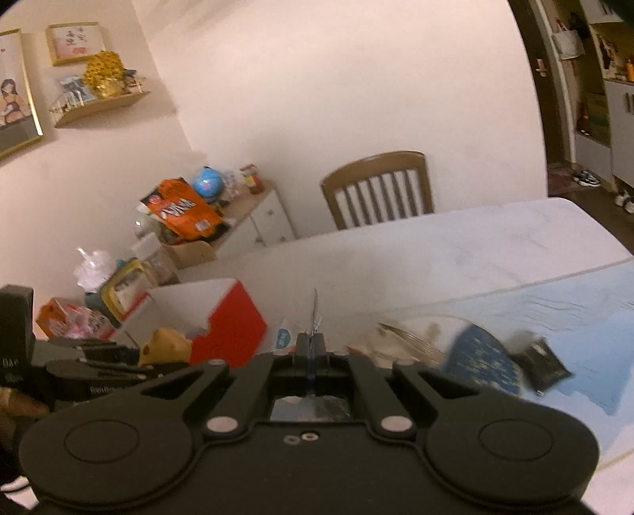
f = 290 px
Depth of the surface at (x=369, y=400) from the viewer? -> 6.6 cm.
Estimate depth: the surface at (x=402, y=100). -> 99.5 cm.
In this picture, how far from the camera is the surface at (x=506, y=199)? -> 110.6 cm.
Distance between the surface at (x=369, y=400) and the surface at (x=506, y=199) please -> 140.4 cm.
